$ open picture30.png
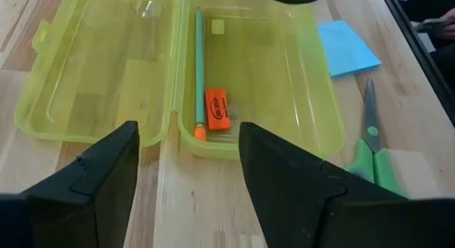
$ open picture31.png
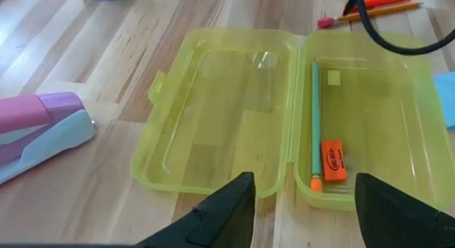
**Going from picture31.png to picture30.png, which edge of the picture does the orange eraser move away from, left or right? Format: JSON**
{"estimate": "right"}

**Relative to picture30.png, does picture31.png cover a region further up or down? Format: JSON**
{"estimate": "up"}

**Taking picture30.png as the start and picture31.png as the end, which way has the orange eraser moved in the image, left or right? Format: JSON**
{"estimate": "right"}

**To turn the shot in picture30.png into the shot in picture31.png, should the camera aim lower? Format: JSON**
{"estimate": "no"}

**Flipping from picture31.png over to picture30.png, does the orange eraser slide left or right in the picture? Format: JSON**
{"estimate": "left"}

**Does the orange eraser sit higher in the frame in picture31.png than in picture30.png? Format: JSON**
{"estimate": "no"}

